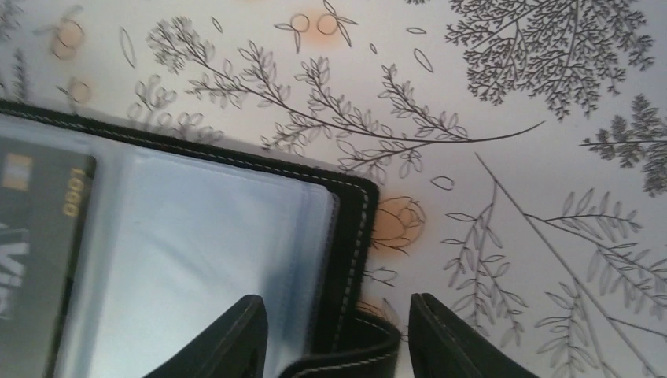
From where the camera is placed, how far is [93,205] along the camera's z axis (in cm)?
10.6

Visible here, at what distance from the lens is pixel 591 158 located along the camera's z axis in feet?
0.34

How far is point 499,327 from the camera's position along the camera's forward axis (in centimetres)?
10.5

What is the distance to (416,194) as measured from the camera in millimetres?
107

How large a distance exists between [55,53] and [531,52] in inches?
6.27

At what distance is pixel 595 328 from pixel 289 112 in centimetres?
11.7

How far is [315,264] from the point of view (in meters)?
0.10

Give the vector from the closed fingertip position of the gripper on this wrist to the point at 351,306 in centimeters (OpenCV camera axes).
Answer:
(0.3, 0.2, 0.9)

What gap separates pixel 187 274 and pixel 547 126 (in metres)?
0.12

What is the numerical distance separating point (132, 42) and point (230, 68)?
0.04 m

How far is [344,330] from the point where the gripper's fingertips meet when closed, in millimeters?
11

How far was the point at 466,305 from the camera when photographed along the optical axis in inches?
4.17

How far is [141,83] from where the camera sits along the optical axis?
115mm

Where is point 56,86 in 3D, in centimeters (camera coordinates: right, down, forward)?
(-9.8, -3.7, 11.7)

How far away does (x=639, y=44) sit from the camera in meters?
0.10

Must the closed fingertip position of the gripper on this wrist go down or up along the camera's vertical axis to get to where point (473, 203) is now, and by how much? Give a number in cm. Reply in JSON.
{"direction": "up", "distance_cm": 3.0}

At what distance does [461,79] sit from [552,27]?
0.103ft

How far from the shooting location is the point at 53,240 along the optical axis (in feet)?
0.35

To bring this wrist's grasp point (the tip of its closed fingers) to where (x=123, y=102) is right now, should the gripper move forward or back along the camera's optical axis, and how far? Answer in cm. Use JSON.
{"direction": "forward", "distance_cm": 2.0}

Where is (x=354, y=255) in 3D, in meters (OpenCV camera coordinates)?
(0.006, 0.020, 0.104)

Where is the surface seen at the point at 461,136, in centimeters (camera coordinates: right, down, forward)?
(4.0, -1.7, 10.5)

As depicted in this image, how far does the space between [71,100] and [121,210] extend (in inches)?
1.87
